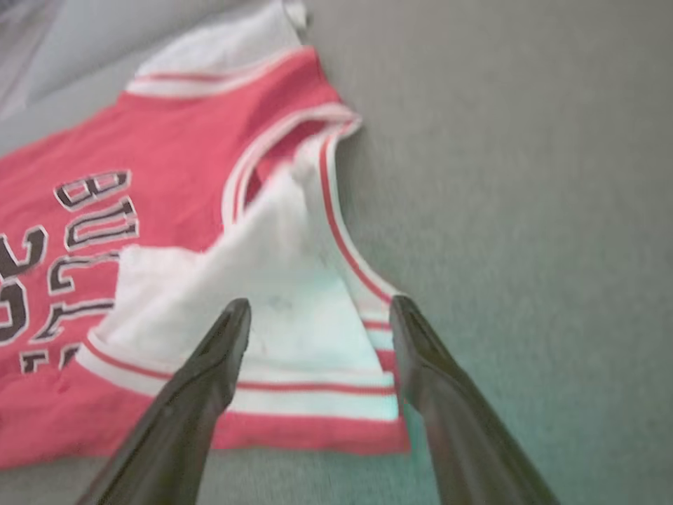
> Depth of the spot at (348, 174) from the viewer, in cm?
It's about 21.9 centimeters away.
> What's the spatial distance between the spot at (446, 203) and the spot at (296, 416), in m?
~0.133 meters
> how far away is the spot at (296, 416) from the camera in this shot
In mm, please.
I'd estimate 151 millimeters.
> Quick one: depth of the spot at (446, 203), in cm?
The camera is 19.2 centimeters from the spot at (446, 203).
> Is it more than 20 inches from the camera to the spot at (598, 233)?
No.
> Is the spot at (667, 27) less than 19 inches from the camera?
Yes.
